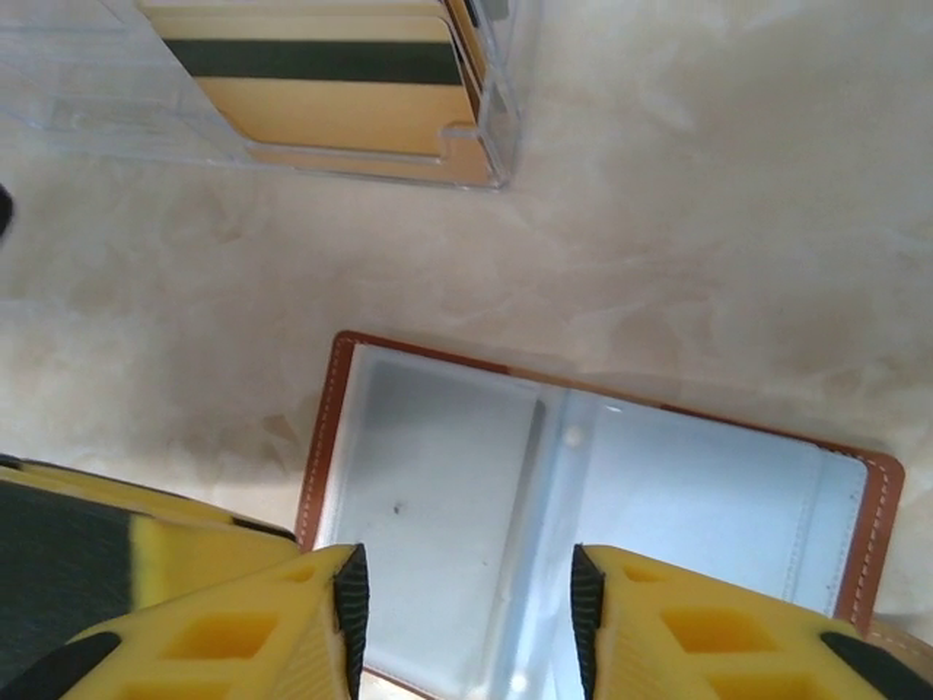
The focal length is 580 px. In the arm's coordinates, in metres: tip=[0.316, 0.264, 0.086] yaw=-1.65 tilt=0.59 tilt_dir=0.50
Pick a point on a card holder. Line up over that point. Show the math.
Card holder: at (471, 470)
Where the gripper would land: (552, 492)
Error right in the image ≈ -0.023 m
Error up in the image ≈ 0.005 m
Image right, in the arm's axes = (cos(yaw), sin(yaw)) = (cos(-1.65), sin(-1.65)) = (-0.079, -0.997)
Image up, in the arm's axes = (-sin(yaw), cos(yaw)) = (0.997, -0.079)
Move = error right × image right + error up × image up = -0.023 × (-0.079, -0.997) + 0.005 × (0.997, -0.079) = (0.007, 0.023) m
Goal = tip + move = (0.316, 0.264) + (0.007, 0.023) = (0.323, 0.287) m
Distance to move = √(0.007² + 0.023²) = 0.024 m
Lined up before moving (within 0.02 m)? 0.024 ≥ 0.02, so no
